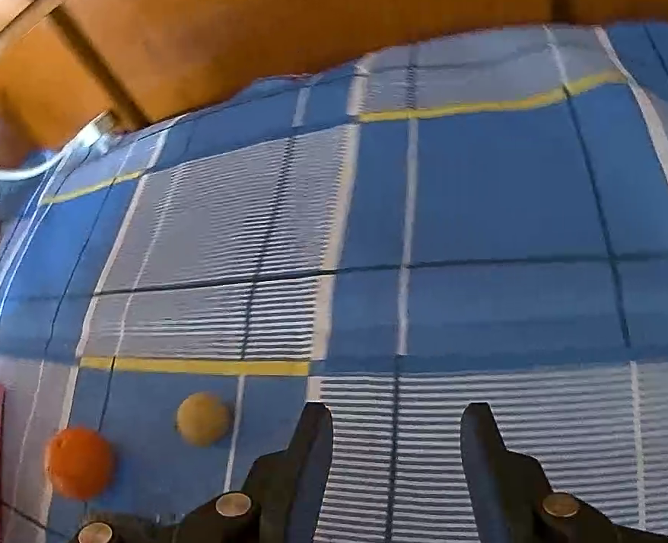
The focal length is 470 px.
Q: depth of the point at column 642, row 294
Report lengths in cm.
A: 16.4cm.
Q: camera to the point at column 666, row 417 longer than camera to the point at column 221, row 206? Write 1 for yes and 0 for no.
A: 0
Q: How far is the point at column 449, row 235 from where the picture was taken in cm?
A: 21.5cm.
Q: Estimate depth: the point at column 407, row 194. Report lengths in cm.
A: 23.7cm.
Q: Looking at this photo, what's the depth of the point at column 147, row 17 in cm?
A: 32.2cm.
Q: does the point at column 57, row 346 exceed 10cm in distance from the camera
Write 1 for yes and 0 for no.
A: 1
